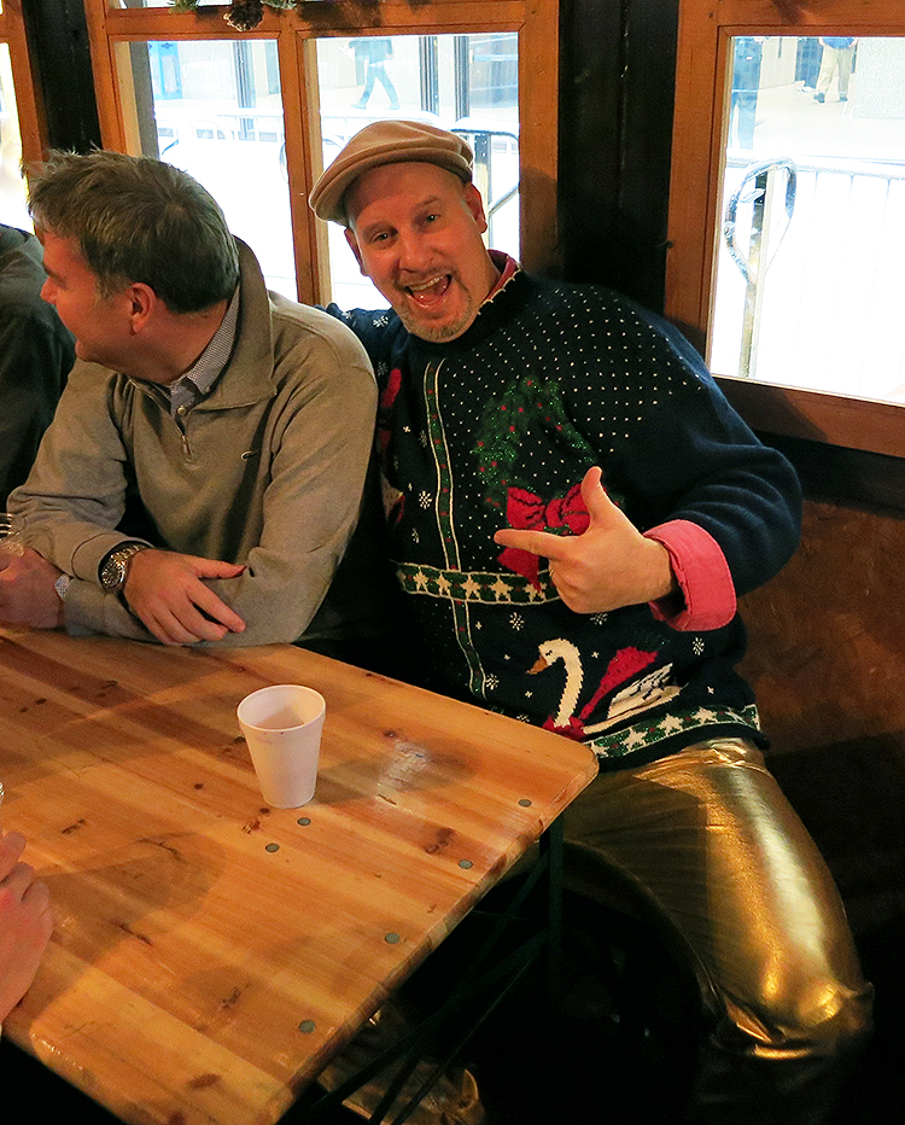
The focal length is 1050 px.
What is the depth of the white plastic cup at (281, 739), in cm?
116.0
